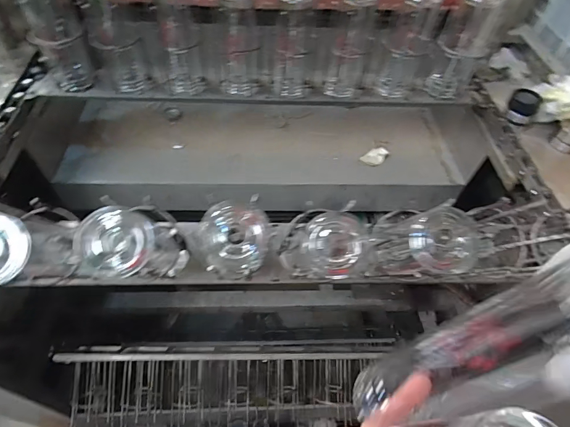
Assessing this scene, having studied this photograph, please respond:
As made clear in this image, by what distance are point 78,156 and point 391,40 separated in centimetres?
73.8

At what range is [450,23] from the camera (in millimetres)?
747

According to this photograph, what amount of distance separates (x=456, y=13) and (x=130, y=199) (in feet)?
2.607

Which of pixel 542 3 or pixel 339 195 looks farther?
pixel 542 3

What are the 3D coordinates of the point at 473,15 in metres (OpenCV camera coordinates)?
(0.361, -0.379, 0.732)

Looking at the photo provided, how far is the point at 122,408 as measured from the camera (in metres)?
0.795

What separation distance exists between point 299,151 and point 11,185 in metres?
0.677

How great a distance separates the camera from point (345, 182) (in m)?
0.869

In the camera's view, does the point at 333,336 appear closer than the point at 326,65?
No

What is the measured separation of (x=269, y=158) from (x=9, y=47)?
27.45 inches

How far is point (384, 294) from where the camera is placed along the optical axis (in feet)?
3.663

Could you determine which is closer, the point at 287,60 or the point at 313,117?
the point at 287,60

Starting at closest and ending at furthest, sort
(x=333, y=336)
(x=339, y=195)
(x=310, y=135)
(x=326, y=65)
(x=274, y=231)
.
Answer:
(x=274, y=231)
(x=326, y=65)
(x=339, y=195)
(x=310, y=135)
(x=333, y=336)

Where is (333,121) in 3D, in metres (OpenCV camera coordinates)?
(0.137, -0.259, 1.053)

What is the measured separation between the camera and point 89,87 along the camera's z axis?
2.539 ft

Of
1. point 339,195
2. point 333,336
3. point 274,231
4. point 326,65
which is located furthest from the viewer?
point 333,336

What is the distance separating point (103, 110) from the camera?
39.88 inches

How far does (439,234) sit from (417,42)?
527mm

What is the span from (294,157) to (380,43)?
1.023 feet

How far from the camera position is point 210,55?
0.749m

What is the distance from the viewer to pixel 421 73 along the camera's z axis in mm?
825

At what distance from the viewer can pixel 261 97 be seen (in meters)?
0.774

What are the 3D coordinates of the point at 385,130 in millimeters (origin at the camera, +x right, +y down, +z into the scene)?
(281, -230, 1037)
